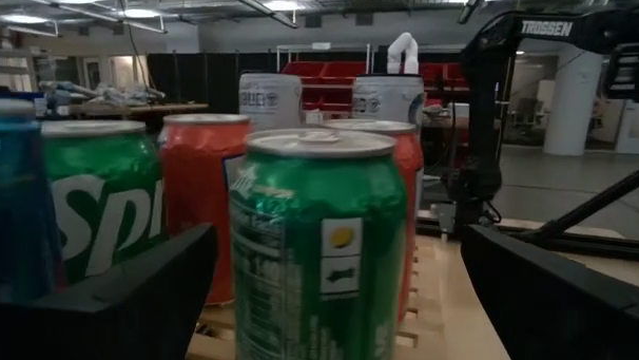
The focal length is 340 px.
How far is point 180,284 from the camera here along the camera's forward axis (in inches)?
3.14

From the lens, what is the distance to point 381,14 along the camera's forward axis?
16.300ft

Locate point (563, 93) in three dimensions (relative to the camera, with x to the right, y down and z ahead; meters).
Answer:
(3.428, -1.214, 4.788)

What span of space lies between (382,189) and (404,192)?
0.012 metres

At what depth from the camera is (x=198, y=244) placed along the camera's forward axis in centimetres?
8.8

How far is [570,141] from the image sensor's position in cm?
484.4

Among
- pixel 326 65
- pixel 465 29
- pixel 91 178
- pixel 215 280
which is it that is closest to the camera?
pixel 91 178

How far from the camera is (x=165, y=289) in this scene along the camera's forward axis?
73 millimetres

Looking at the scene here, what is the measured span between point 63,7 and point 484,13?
566.7 centimetres

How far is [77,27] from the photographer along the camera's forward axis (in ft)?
14.946

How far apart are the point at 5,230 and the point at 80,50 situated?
5810mm

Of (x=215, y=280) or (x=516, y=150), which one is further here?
(x=516, y=150)

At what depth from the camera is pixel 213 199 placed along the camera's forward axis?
202 mm

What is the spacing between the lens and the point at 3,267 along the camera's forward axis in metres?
0.083

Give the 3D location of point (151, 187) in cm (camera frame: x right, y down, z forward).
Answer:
(-7.8, 0.3, 15.7)

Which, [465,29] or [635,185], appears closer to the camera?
[635,185]

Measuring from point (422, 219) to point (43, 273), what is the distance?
2.770ft

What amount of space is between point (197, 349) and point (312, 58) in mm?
5064

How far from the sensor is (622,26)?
447 mm

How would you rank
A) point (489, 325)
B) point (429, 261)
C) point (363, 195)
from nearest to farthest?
point (363, 195)
point (429, 261)
point (489, 325)

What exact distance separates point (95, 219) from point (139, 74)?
214.89 inches

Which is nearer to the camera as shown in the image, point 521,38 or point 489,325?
point 489,325

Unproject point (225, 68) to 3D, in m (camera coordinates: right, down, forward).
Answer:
(-1.310, -1.549, 4.725)
